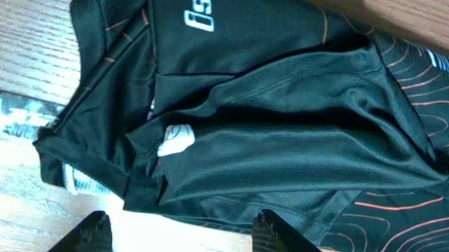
Q: How far apart are the small white tag near (178,134) and the white logo near (199,21) in real space, point to point? No need to be exact.
A: 6 cm
Q: How wide does the small white tag near (178,134) measure? No need to be exact.
A: 2 cm
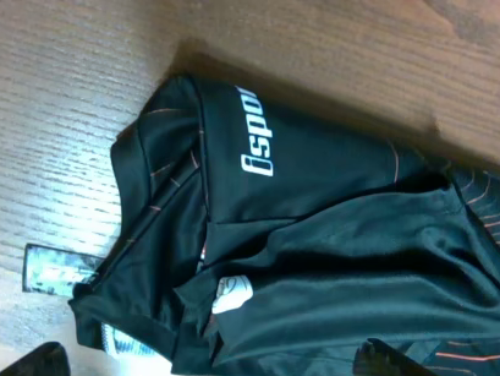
Q: How far apart are the black jersey near (313,240) and the white logo near (256,164) in real space, point to point? No need to be exact.
A: 6 cm
